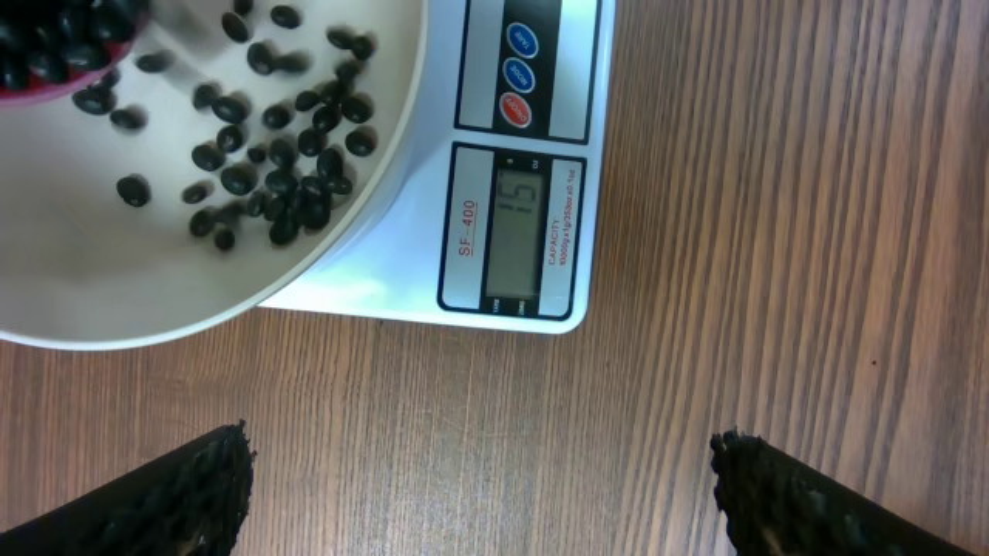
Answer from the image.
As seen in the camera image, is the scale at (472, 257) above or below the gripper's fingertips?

above

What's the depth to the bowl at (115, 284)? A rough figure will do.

162 mm

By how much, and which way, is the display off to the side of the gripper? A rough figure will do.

right 7 mm

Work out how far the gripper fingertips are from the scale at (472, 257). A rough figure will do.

116 mm

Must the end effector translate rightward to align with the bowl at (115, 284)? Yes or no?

no

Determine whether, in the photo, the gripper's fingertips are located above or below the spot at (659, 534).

above

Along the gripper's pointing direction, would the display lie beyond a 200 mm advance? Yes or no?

no

